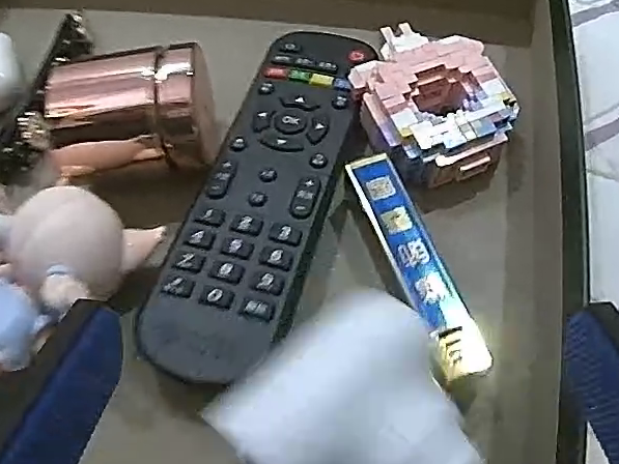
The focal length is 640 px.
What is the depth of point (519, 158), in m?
0.231
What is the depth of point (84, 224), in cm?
17.8
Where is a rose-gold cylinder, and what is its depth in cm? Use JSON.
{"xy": [142, 107], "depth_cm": 19.8}
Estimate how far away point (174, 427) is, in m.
0.174
